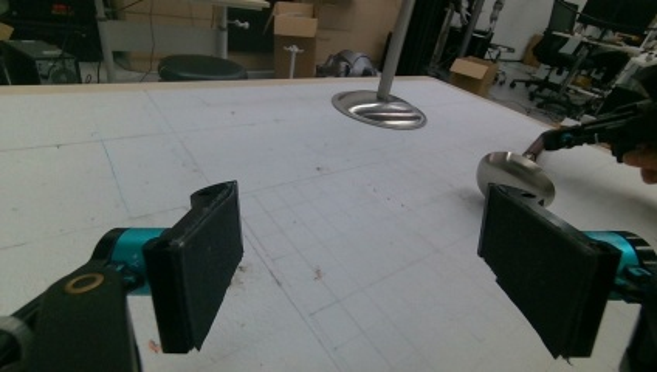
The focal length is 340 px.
Q: Under 220 cm from the camera, point (x=476, y=47)? (yes/no)
A: no
Q: Does the camera see the ladle bowl at pixel (x=515, y=175) from a shorter distance than point (x=395, y=343)? (yes/no)
A: no
Q: What depth would a depth sensor at the camera report for point (x=245, y=210)? (Unit: centimeters)
A: About 26 cm from the camera.
Q: Does the camera see point (x=234, y=327) from a shorter distance than point (x=70, y=158)? (yes/no)
A: yes
Q: Tell me the distance between point (x=583, y=132) and the ladle bowl at pixel (x=515, y=175). (Unit: centimeters)
A: Around 15 cm.
Q: Point (x=245, y=210) from point (x=395, y=343), distance? (Unit: centimeters)
A: I get 15 cm.
Q: Quick sanity check: point (x=333, y=30) more than 100 cm out from the camera? (yes/no)
A: yes
Q: In the actual world, point (x=476, y=47) is how far from point (x=333, y=30)? (Unit: centimeters)
A: 160 cm or so.
